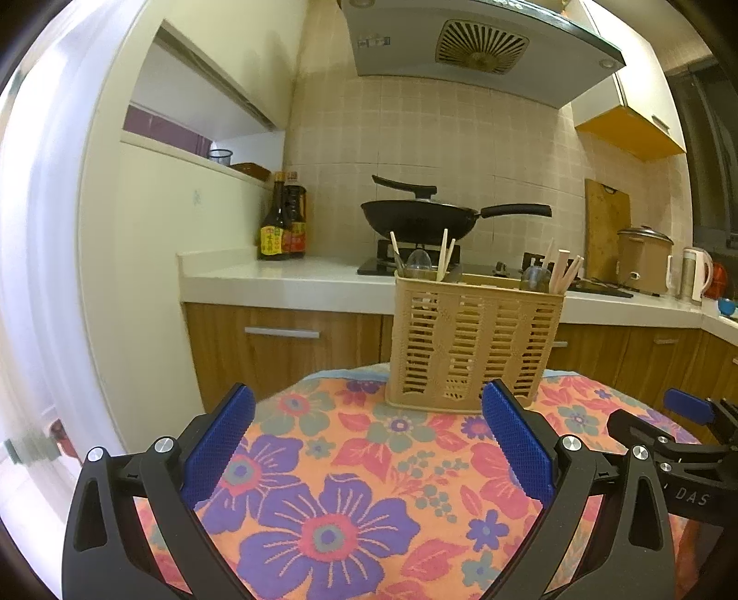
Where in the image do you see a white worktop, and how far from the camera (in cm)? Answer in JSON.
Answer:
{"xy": [294, 277], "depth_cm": 47.6}

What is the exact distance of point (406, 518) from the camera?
0.161m

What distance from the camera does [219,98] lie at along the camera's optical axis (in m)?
0.570

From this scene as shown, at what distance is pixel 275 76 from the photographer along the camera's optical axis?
70.5 centimetres

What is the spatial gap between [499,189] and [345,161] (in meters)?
0.593

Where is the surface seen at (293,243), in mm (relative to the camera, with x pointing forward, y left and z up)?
(856, 239, 197)

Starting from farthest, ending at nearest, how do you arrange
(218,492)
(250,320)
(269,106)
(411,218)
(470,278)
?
(269,106) → (411,218) → (250,320) → (470,278) → (218,492)

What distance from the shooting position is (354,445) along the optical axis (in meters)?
0.240

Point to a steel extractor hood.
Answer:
(479, 42)

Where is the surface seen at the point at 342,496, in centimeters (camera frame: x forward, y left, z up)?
(18.0, 2.0, -14.4)

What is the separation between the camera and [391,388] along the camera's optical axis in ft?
0.998

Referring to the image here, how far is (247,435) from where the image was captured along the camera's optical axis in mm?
233

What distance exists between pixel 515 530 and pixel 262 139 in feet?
4.069

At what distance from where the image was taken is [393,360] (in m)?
0.296

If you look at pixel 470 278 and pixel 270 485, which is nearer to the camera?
pixel 270 485

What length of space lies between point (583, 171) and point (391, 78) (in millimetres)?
911

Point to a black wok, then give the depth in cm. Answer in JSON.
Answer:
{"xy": [419, 217], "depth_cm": 61.3}

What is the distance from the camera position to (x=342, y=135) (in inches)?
36.57

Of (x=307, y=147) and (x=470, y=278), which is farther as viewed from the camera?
(x=307, y=147)

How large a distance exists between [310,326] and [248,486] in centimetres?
32.2
